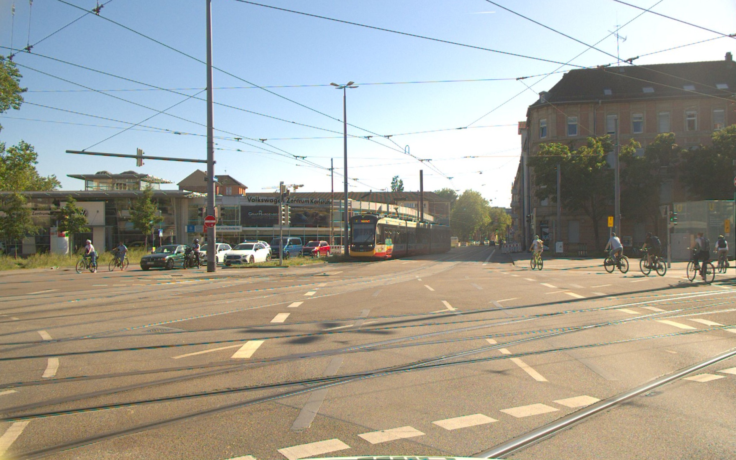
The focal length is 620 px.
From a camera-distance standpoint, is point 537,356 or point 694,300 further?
point 694,300

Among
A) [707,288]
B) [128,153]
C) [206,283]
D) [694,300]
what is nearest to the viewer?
[694,300]

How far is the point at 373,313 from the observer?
41.8 ft

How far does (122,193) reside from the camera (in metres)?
74.4

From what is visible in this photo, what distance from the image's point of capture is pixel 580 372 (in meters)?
6.95

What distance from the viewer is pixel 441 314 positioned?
1246 centimetres

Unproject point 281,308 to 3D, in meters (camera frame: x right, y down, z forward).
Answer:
(-2.02, 1.71, 13.49)

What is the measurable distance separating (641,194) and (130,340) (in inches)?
2246

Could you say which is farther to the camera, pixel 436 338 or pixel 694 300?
pixel 694 300

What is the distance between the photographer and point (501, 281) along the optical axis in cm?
2055

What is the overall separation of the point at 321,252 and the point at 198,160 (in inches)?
773

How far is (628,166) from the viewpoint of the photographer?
55696 millimetres

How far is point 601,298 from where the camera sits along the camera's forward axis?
606 inches

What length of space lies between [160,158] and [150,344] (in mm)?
24409

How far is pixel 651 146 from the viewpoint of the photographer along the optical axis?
57.7 m

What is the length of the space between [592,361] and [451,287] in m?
10.9

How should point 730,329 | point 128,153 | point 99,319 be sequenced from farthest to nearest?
1. point 128,153
2. point 99,319
3. point 730,329

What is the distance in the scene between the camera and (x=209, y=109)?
102 ft

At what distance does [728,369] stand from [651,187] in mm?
53992

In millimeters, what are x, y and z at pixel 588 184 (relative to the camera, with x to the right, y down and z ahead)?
(19515, -3643, 56274)

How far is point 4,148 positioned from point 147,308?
47.8 meters

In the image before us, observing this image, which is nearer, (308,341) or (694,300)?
(308,341)

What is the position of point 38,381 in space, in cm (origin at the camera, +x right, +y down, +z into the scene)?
(-366, 162, 677)
